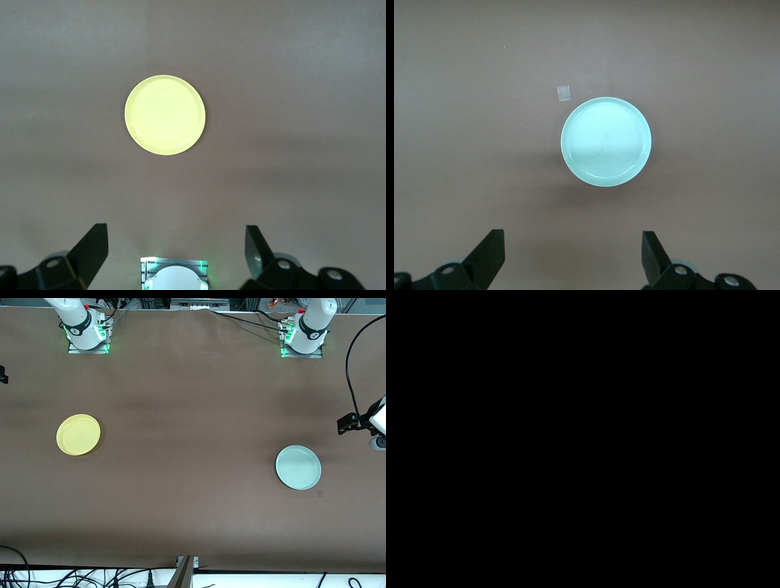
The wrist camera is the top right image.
gripper-frame offset to the green plate at x=605, y=142:
right 44 mm; up 44 mm; forward 333 mm
